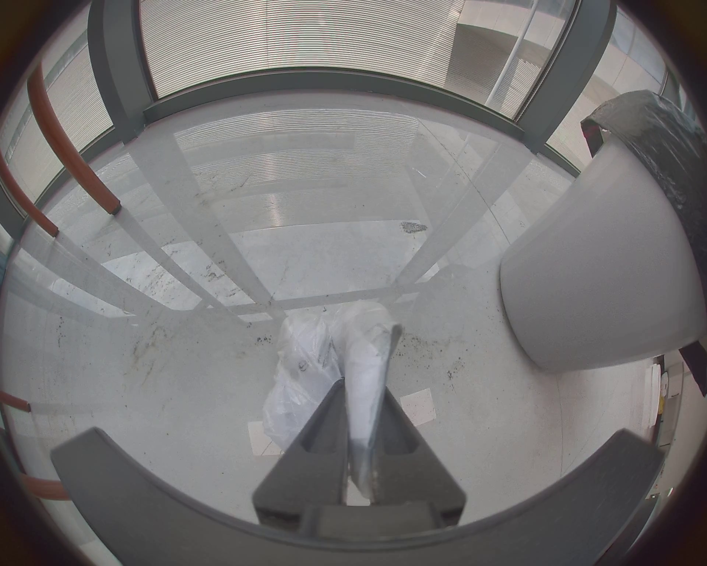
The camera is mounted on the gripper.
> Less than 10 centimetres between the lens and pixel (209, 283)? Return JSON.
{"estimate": false}
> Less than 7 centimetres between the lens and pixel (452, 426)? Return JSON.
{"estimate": false}
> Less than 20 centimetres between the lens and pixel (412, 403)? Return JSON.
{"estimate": true}
